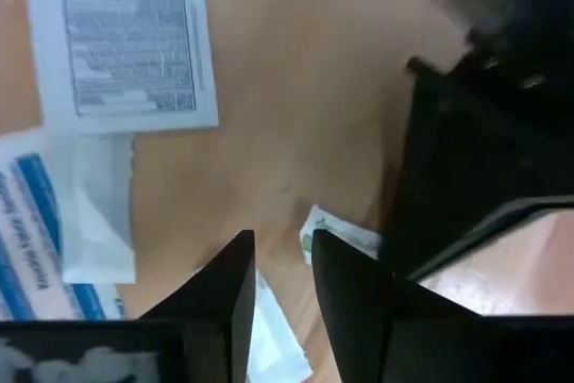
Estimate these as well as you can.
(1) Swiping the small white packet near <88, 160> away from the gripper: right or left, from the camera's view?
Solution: Left
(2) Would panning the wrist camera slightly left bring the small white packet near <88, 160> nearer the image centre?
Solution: Yes
